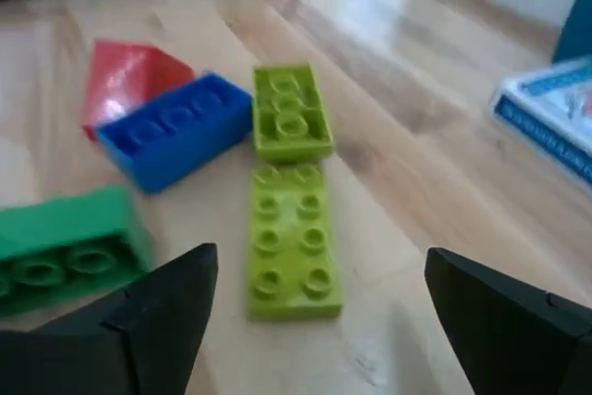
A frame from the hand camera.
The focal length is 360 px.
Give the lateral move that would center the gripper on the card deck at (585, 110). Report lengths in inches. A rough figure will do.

Right: 5 in

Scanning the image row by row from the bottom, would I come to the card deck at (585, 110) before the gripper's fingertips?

No

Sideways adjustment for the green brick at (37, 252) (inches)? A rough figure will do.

Left: 3 in

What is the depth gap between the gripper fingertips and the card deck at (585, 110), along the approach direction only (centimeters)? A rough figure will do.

8 cm

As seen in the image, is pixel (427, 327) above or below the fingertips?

Below

